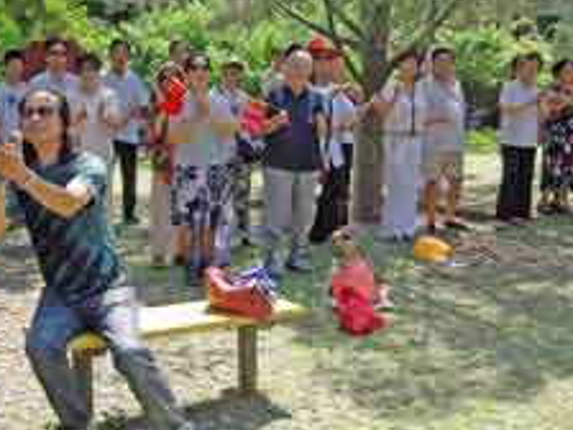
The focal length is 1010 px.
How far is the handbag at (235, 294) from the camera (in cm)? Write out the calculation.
Edge pixels: (206, 294), (275, 294)
Actual span ≈ 35.6 cm
Apparent span = 275 - 206 = 69 px
Depth = focal length * actual span / apparent span = 1010 * 35.6 / 69 = 521.1 cm
